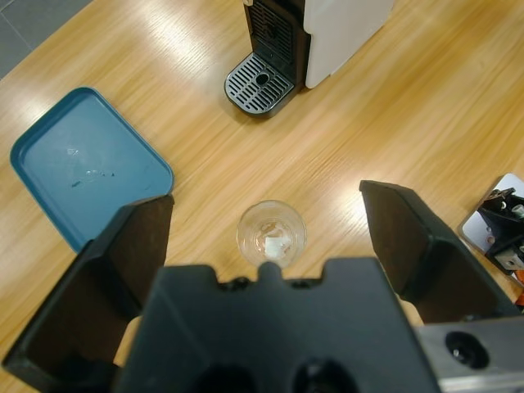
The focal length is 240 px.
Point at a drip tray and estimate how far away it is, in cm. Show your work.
Location: (257, 88)
Edge pixels: (234, 69), (280, 107)
Span in pixels = √((280 - 234)² + (107 - 69)²) = 60 px
Actual span ≈ 8.6 cm
Distance from the camera = focal length · actual span / span in pixels = 240 · 8.6 / 60 = 34.4 cm
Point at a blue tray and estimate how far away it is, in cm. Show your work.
Location: (83, 161)
Edge pixels: (38, 203), (134, 131)
Span in pixels = √((134 - 38)² + (203 - 131)²) = 120 px
Actual span ≈ 17.4 cm
Distance from the camera = focal length · actual span / span in pixels = 240 · 17.4 / 120 = 34.8 cm
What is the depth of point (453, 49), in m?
0.36
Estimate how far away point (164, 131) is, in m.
0.36
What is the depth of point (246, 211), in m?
0.33
